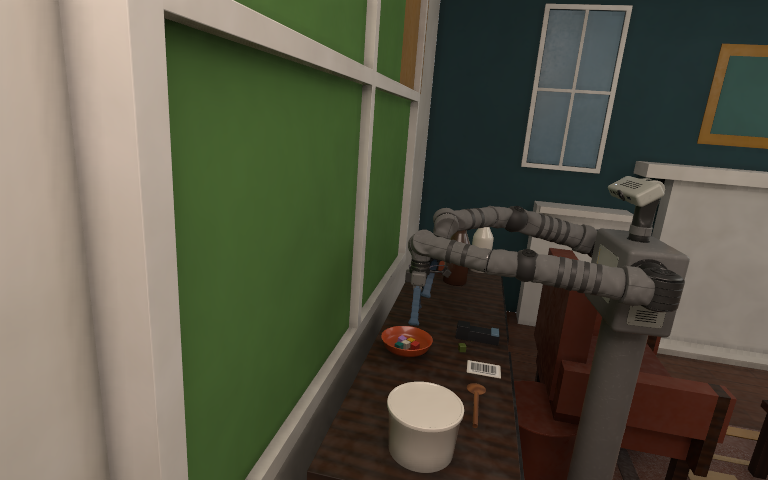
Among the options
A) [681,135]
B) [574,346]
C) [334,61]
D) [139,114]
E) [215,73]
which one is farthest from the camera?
[681,135]

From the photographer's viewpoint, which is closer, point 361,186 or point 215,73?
point 215,73

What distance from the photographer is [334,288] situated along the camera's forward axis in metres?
1.520

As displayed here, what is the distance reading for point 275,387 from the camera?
112.2 centimetres

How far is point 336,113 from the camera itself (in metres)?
1.315

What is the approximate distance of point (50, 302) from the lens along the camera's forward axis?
54.3cm

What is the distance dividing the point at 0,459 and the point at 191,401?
28.2 cm

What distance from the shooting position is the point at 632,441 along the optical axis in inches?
81.97

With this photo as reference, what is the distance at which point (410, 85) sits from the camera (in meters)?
2.461

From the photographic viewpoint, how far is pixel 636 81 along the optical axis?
346.1 centimetres

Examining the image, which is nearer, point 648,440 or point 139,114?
point 139,114

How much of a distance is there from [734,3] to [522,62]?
1.482 meters

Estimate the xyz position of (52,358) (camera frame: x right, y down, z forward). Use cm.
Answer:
(-41.2, 14.7, 55.5)

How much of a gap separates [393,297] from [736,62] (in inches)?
120.12

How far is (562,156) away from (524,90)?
62.5 cm

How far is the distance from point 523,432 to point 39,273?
2.072 meters

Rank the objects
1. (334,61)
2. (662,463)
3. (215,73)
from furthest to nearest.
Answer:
(662,463)
(334,61)
(215,73)

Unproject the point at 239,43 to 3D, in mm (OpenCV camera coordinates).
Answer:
(-250, -340, 773)

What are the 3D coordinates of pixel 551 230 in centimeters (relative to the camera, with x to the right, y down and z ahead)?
(63.4, -3.6, 168.9)

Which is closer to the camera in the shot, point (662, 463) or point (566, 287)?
point (566, 287)

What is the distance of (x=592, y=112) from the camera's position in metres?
3.567

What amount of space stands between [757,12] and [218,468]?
4.321m

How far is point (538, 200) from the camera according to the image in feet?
12.572
